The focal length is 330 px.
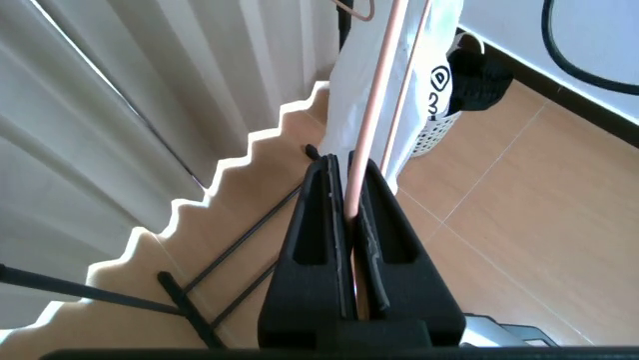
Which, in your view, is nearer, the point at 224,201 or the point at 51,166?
the point at 51,166

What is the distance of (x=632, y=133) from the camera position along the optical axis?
1303 millimetres

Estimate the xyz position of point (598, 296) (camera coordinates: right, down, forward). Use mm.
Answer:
(955, 395, 1087)

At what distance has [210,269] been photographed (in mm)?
1204

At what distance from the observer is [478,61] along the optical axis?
1.094 metres

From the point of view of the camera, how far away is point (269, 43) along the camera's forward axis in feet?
3.718

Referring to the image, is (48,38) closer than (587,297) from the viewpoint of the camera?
Yes

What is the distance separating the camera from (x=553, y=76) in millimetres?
1413

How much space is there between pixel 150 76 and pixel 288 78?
1.872 feet

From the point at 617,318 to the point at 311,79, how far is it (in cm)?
139.2

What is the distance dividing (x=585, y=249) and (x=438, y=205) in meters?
0.528

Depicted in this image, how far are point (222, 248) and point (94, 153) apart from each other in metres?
0.553

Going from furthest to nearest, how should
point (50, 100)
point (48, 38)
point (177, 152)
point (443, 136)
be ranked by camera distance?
point (443, 136) → point (177, 152) → point (50, 100) → point (48, 38)

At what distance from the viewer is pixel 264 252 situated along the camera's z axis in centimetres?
123.3

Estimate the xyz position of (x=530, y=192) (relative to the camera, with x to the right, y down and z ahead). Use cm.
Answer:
(85.0, 5.1, 127.8)

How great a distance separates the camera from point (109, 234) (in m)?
1.120

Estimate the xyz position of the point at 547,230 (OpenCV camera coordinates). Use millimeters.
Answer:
(866, 190, 1204)

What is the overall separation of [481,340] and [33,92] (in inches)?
47.48

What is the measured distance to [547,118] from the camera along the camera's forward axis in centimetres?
142.9

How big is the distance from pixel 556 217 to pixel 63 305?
1.873 meters

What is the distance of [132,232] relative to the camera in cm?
122.3

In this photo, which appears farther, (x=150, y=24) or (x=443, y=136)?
(x=443, y=136)

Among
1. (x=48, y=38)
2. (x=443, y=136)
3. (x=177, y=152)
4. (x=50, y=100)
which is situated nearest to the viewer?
(x=48, y=38)
